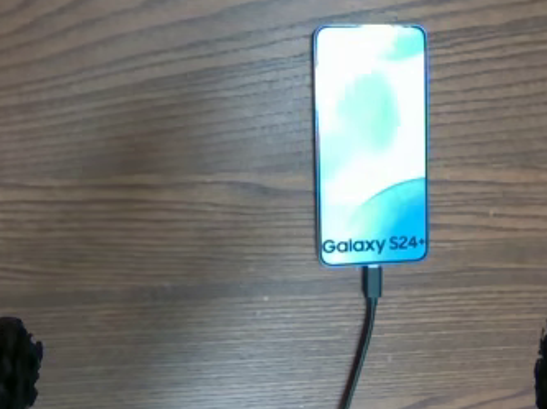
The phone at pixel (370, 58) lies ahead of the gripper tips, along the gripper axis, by 27 centimetres.
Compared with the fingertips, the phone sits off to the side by 5 centimetres right.
